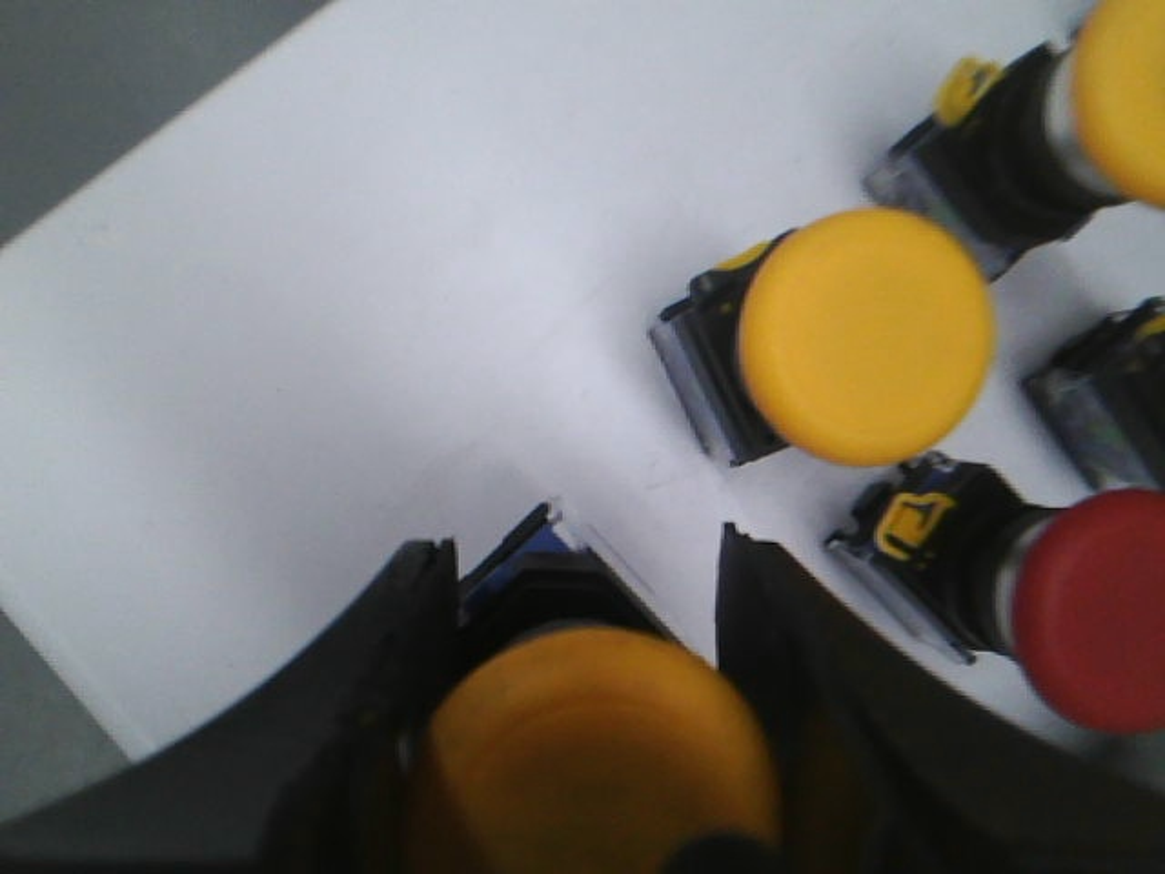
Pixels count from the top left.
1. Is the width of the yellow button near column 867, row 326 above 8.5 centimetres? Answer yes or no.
No
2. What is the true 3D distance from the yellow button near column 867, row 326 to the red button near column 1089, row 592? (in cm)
5.3
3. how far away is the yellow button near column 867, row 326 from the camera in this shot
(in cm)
13.1
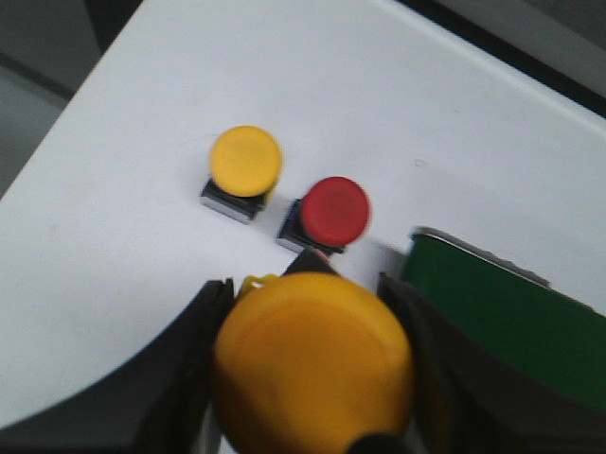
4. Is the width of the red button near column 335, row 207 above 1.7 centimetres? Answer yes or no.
Yes
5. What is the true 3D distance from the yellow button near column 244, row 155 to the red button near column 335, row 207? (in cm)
5.5
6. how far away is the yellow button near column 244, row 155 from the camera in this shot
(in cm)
24.0
